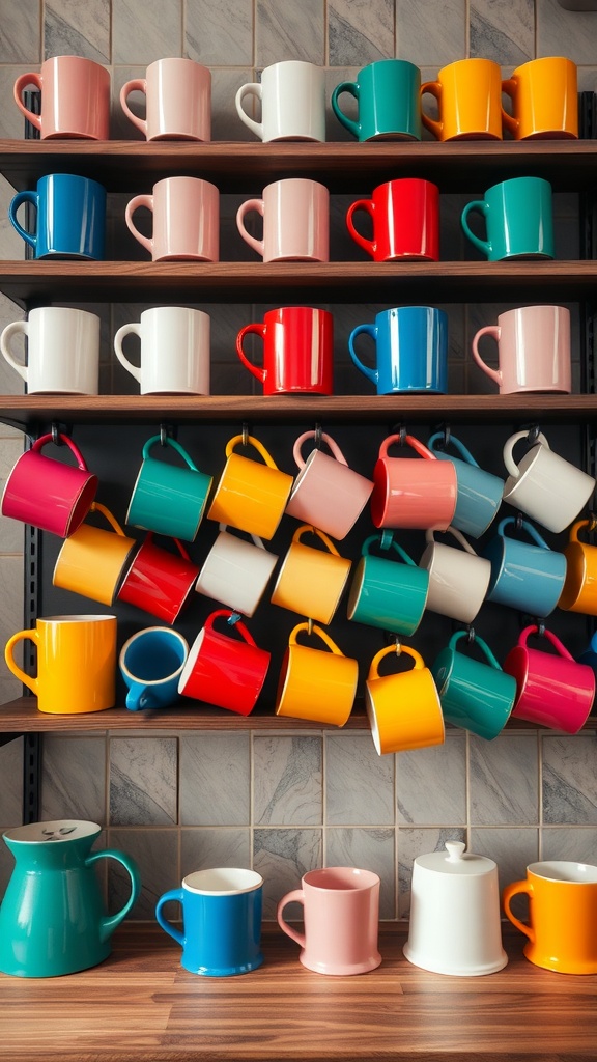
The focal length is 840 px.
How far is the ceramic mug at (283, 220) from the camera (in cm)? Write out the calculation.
Edge pixels: (236, 220), (329, 220)
Physical size ≈ 13.1 cm
Size in pixels = 329 - 236 = 93 px
Depth = focal length * physical size / size in pixels = 840 * 13.1 / 93 = 118.3 cm
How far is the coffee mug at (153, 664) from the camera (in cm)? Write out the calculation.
Edge pixels: (154, 626), (154, 709)
Physical size ≈ 12.6 cm
Size in pixels = 709 - 626 = 83 px
Depth = focal length * physical size / size in pixels = 840 * 12.6 / 83 = 127.5 cm
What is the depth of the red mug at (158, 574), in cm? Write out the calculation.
Edge pixels: (178, 541), (143, 611)
Physical size ≈ 11.6 cm
Size in pixels = sqrt((178 - 143)^2 + (611 - 541)^2) = 78 px
Depth = focal length * physical size / size in pixels = 840 * 11.6 / 78 = 124.9 cm
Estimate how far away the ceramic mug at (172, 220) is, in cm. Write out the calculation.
Edge pixels: (125, 219), (219, 219)
Physical size ≈ 13.3 cm
Size in pixels = 219 - 125 = 94 px
Depth = focal length * physical size / size in pixels = 840 * 13.3 / 94 = 118.9 cm
